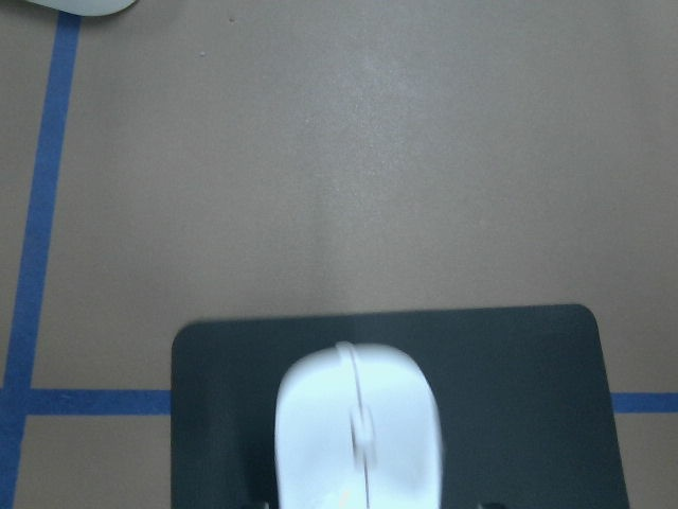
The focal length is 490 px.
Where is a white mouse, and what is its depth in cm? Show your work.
Position in the image: (358, 445)
Edge pixels: (275, 426), (439, 426)
Apparent span = 439 − 275 = 164 px
Real span ≈ 5.5 cm
Depth = focal length × real span / apparent span = 490 × 5.5 / 164 = 16.4 cm
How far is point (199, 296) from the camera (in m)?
0.215
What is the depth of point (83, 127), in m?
0.220
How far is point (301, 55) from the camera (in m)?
0.252
